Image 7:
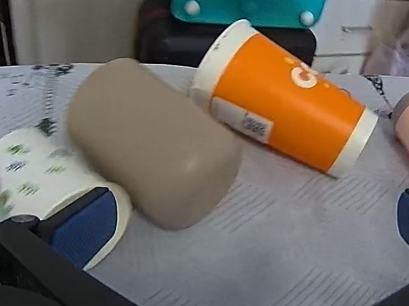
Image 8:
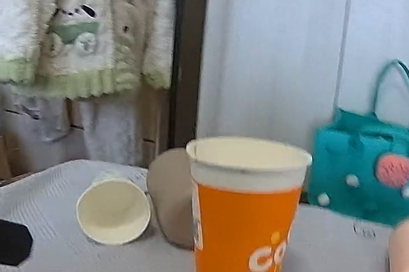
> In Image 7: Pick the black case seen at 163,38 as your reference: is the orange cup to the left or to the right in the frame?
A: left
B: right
B
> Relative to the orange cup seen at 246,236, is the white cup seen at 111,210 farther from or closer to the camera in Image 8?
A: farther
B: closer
A
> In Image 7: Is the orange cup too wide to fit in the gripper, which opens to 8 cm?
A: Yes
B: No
B
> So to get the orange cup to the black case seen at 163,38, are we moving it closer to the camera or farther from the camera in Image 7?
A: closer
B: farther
B
